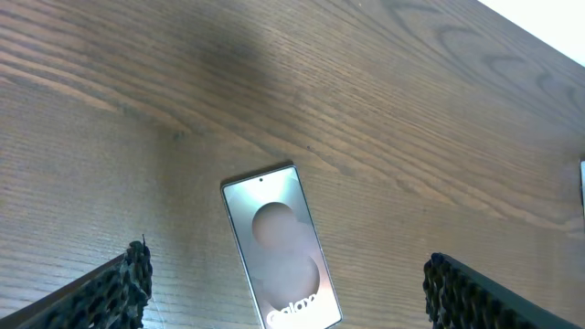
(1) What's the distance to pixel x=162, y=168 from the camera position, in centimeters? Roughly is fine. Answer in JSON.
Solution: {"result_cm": 26}
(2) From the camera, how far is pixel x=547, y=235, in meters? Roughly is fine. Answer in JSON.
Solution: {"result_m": 0.47}
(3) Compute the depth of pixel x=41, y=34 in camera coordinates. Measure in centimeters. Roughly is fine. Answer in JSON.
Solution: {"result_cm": 24}
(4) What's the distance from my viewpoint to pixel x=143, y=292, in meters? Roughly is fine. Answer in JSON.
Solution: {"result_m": 0.09}
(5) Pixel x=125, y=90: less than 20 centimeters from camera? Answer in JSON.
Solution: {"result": false}
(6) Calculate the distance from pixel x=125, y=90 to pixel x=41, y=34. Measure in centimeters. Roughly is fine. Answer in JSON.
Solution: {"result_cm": 7}
